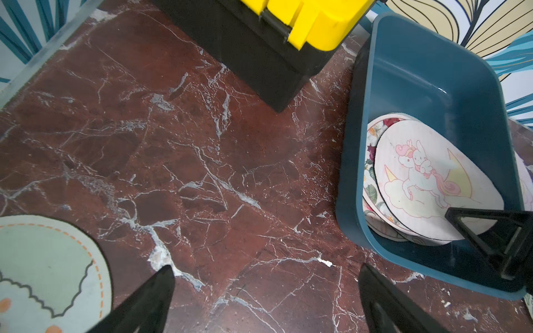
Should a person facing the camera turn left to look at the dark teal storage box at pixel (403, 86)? yes
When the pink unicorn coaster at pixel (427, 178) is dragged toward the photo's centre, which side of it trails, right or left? right
